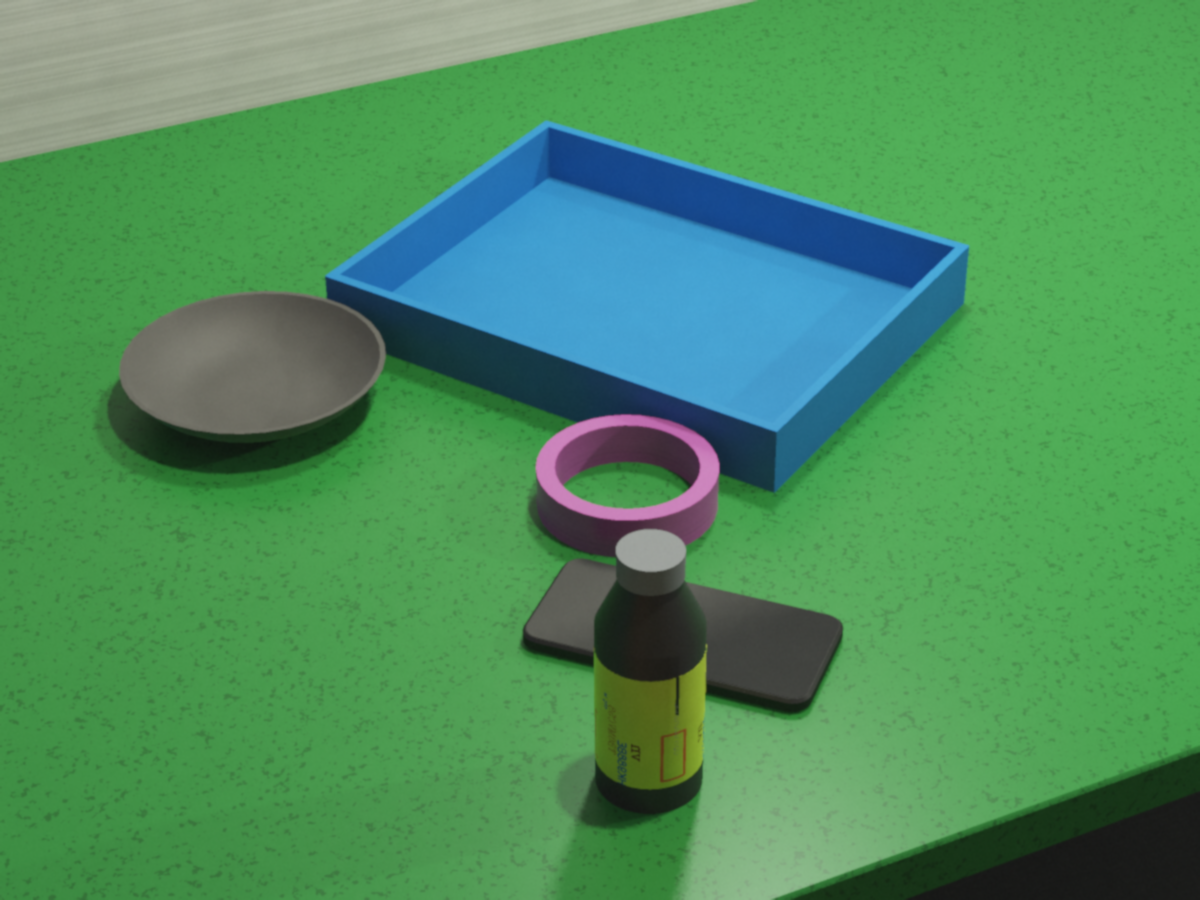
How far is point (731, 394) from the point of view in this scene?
55.21 inches

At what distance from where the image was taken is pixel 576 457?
4.391 ft

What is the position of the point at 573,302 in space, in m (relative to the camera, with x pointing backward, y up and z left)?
(-1.484, 0.087, 0.016)

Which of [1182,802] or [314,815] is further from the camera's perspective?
[1182,802]

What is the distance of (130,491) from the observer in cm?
133.4

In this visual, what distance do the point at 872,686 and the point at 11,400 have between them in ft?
1.72

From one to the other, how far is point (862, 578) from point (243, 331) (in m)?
0.40

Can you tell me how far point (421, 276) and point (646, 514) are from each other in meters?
0.30

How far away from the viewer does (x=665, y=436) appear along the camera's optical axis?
4.386ft

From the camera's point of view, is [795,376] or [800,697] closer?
[800,697]

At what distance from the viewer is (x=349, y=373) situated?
1.41 metres

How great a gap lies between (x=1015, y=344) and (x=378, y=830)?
1.725ft

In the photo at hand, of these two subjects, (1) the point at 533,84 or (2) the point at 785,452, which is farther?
(1) the point at 533,84

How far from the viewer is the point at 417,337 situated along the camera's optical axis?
1423 millimetres

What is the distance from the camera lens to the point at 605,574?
1.26 m

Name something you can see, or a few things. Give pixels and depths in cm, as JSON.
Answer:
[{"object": "bowl", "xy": [252, 365], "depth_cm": 142.7}]

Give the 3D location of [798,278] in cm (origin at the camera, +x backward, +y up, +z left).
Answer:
(-150.6, 10.3, -11.9)

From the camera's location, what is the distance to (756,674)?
119.4 cm
